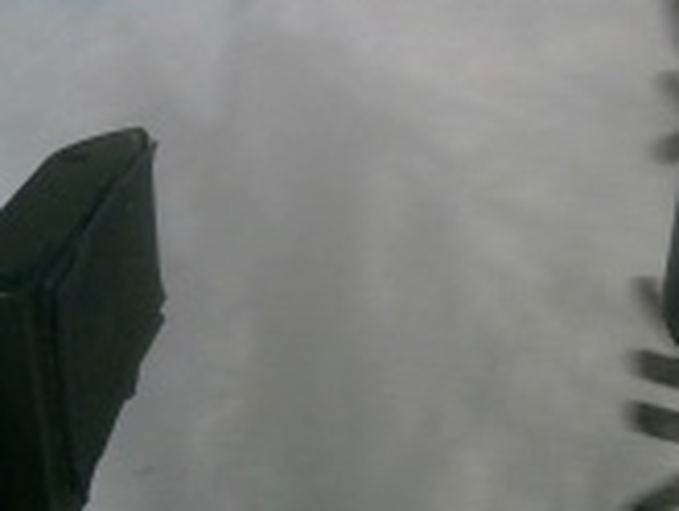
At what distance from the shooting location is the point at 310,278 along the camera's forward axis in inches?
7.73

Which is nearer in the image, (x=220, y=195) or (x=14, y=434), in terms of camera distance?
(x=14, y=434)

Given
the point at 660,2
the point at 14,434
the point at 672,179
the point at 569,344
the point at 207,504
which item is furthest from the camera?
the point at 660,2

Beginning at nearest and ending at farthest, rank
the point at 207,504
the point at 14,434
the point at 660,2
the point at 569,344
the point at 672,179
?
1. the point at 14,434
2. the point at 207,504
3. the point at 569,344
4. the point at 672,179
5. the point at 660,2

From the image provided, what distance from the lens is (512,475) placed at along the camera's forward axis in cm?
18.2

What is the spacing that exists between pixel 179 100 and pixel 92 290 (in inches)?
5.54

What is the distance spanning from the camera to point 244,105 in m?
0.216

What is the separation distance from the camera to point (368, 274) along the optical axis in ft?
0.651

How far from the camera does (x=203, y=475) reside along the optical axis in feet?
0.576

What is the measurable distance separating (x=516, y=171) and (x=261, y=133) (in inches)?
2.44

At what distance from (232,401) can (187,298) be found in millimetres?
24

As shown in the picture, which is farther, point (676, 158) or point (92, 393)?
point (676, 158)

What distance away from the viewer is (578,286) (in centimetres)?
20.3

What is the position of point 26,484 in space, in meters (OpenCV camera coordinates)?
(-0.025, 0.018, 0.074)

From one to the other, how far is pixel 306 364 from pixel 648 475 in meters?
0.073

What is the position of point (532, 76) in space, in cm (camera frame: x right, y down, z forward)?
(5.0, -4.7, 23.0)

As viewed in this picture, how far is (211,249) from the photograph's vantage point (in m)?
0.197

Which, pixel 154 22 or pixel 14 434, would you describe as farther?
pixel 154 22

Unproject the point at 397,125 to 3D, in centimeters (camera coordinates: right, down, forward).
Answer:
(1.4, -3.2, 21.7)

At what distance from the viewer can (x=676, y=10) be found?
0.808 ft

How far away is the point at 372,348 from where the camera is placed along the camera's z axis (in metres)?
0.191

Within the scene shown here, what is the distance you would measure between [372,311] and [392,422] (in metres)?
0.024
